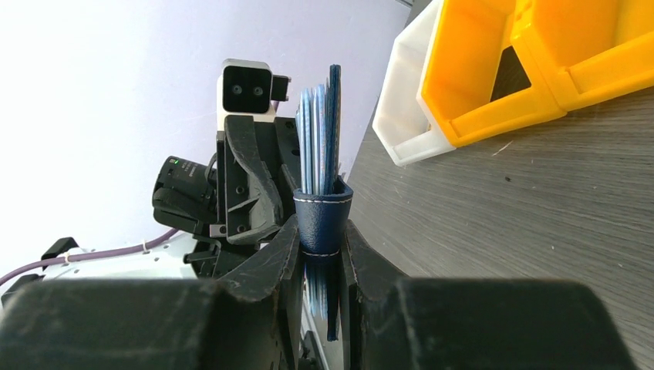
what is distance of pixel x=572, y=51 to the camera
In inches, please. ~9 inches
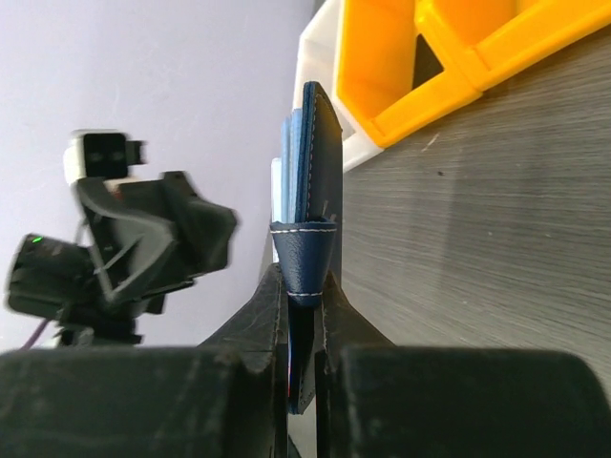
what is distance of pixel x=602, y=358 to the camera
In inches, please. ~8 inches
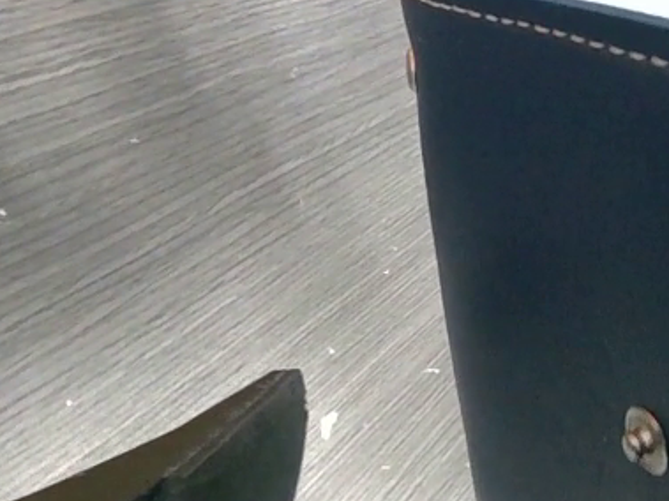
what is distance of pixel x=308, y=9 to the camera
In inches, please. ~12 inches
